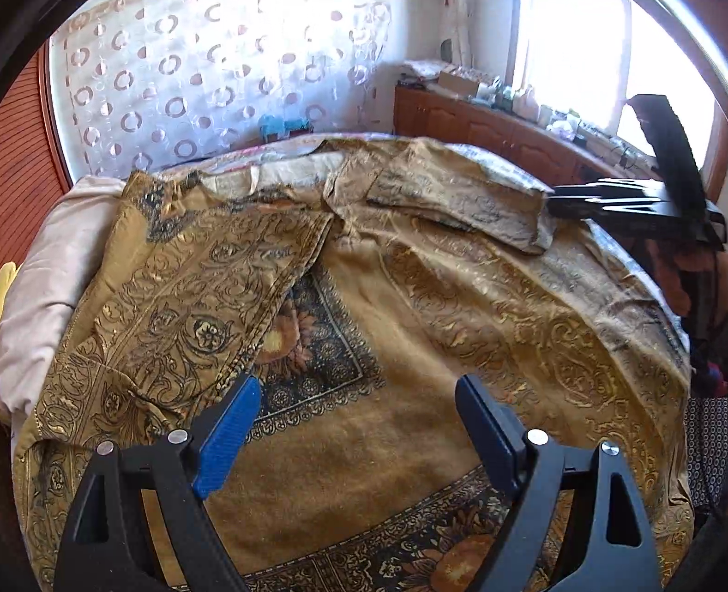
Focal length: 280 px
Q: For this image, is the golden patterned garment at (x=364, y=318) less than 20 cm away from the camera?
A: yes
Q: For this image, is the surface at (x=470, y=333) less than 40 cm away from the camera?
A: yes
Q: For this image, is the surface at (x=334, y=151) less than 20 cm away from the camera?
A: no
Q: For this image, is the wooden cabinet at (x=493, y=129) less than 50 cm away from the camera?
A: no
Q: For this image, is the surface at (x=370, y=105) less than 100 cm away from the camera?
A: no
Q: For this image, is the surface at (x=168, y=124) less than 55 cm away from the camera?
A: no
